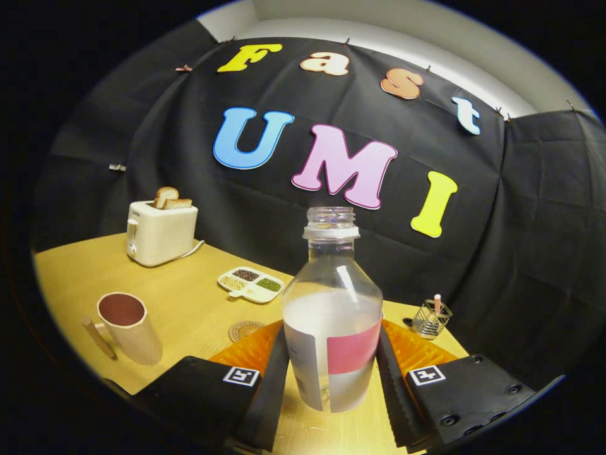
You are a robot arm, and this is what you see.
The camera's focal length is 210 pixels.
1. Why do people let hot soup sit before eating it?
They let it cool so it doesn't burn their mouth.
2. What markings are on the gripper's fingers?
Black and white square tags
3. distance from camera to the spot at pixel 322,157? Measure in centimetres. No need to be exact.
72 cm
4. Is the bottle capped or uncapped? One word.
Uncapped
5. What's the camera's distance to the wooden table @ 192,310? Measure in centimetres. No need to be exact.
32 cm
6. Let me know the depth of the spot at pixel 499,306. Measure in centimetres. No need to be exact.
51 cm
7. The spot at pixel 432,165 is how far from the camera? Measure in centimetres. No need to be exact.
68 cm
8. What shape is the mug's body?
The mug's body is roughly cylindrical.
